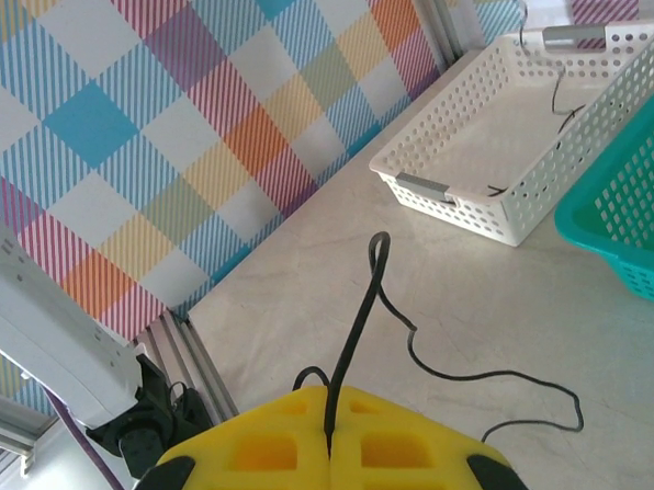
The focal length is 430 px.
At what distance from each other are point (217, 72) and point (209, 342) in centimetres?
40.8

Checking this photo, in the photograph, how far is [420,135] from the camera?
59.2 cm

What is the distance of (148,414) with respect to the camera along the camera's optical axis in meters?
0.396

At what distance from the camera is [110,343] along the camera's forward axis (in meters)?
0.375

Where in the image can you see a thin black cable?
(360,312)

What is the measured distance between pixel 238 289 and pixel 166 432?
0.289 meters

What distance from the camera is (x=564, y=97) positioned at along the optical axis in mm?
577

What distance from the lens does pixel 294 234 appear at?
702mm

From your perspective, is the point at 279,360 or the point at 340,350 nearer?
the point at 340,350

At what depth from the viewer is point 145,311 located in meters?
0.730

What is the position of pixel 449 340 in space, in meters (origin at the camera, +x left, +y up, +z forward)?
(-0.122, -0.096, 0.433)

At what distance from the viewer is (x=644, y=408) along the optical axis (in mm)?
314

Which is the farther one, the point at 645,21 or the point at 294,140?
the point at 294,140

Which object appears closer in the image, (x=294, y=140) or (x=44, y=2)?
(x=44, y=2)

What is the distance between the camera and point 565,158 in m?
0.446

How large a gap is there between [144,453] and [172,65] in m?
0.512

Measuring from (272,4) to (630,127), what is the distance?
53.3 centimetres

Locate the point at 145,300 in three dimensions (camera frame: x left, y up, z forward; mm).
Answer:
(308, -95, 724)
